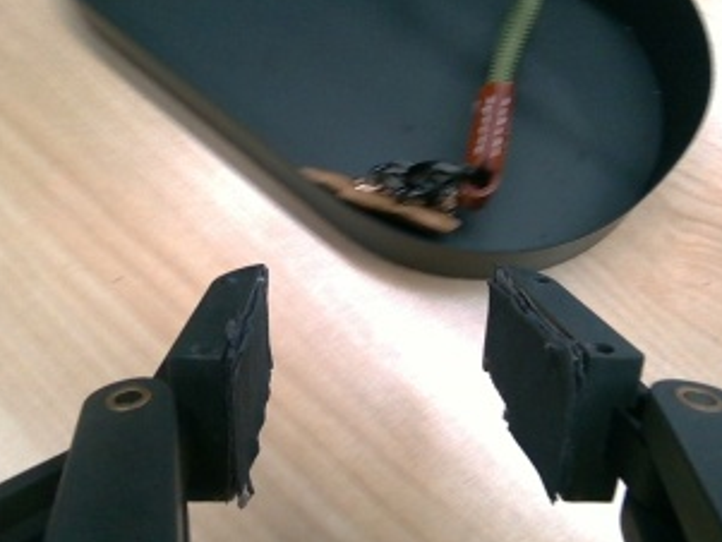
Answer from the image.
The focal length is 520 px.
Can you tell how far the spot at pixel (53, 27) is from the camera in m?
0.23
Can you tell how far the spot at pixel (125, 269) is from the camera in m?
0.19
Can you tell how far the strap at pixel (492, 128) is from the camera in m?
0.20
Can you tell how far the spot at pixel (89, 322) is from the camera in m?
0.19
